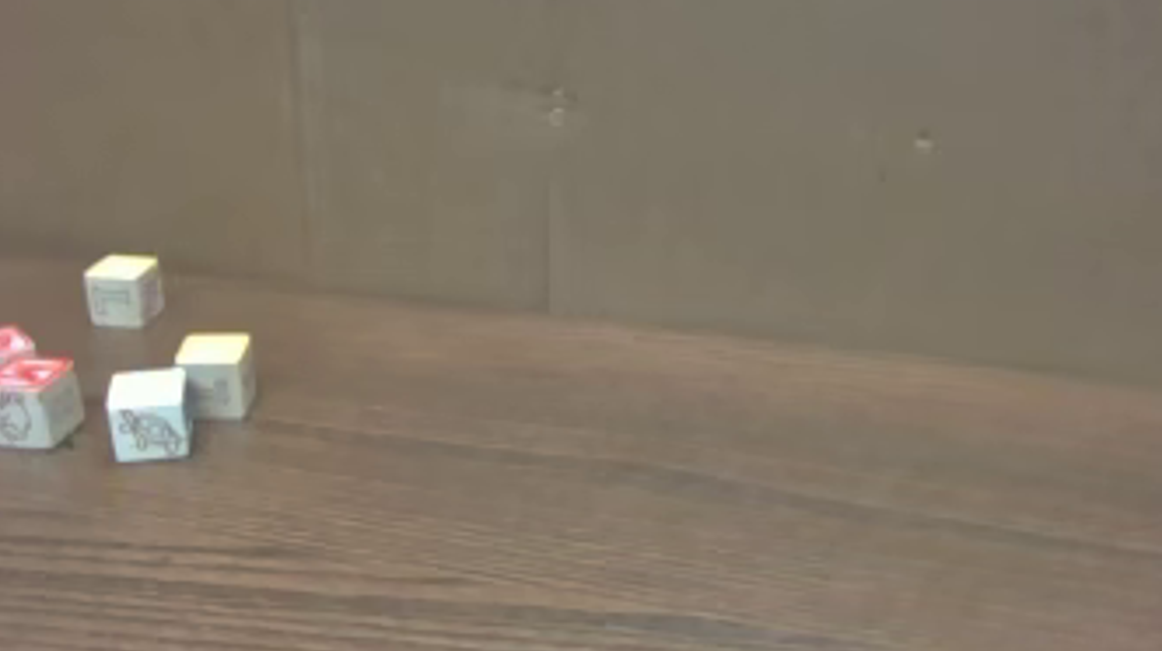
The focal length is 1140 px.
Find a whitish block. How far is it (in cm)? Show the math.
Pixel: (152, 421)
Edges: (143, 373), (154, 460)
Apparent span = sqrt((154 - 143)**2 + (460 - 373)**2) = 88 px
True span ~ 3.8 cm
Depth = focal length * true span / apparent span = 1140 * 3.8 / 88 = 49.2 cm
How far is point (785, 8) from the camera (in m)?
0.56
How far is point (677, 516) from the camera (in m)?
0.47
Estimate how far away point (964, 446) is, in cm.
52.7
